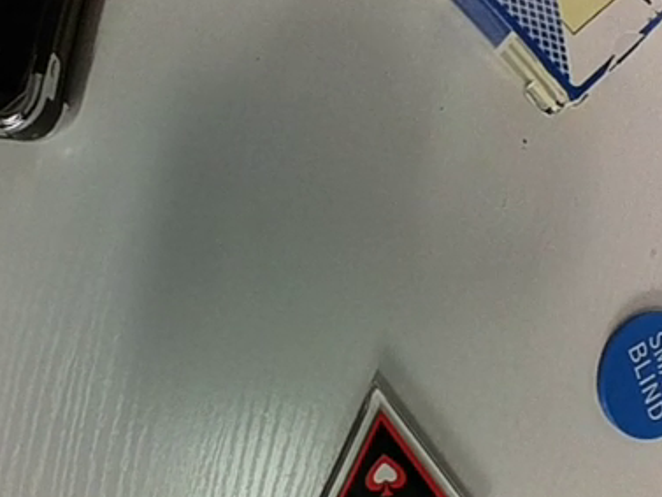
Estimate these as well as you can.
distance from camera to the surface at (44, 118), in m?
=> Approximately 0.178 meters
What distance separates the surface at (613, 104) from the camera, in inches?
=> Approximately 8.4 inches
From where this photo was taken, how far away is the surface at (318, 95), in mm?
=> Approximately 210 millimeters
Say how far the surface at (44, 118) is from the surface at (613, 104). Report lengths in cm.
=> Approximately 20.6 centimeters
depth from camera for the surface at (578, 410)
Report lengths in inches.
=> Approximately 8.3 inches
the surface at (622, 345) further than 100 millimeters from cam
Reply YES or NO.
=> YES
